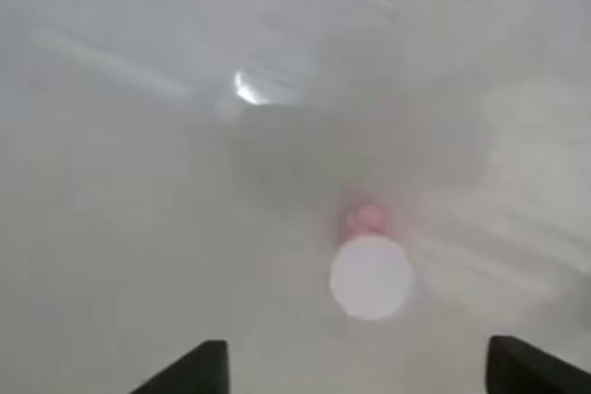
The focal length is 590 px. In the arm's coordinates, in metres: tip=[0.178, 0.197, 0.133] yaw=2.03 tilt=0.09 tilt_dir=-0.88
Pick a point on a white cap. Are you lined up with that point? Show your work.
White cap: pixel (371, 273)
Where the gripper would land: (374, 235)
Error right in the picture: about 0.000 m
Error up in the picture: about -0.012 m
Picture right, in the arm's axes = (cos(yaw), sin(yaw)) = (cos(2.03), sin(2.03)) = (-0.443, 0.896)
Picture up, in the arm's axes = (-sin(yaw), cos(yaw)) = (-0.896, -0.443)
Move = error right * picture right + error up * picture up = 0.000 * (-0.443, 0.896) + (-0.012) * (-0.896, -0.443) = (0.011, 0.005) m
Goal = tip + move = (0.178, 0.197) + (0.011, 0.005) = (0.189, 0.202) m
Distance to move = sqrt(0.011^2 + 0.005^2) = 0.012 m
Lined up (within 0.02 m)? 0.012 < 0.02, so yes
